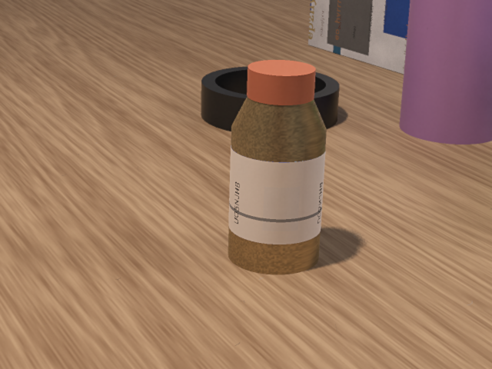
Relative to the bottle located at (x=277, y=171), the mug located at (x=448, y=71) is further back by 19.6 cm.
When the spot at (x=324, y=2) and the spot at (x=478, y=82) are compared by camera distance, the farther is the spot at (x=324, y=2).
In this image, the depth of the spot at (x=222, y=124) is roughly 66.2 cm.
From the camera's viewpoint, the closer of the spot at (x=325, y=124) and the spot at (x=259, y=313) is the spot at (x=259, y=313).
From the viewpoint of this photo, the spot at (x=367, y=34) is 84.8 cm away.
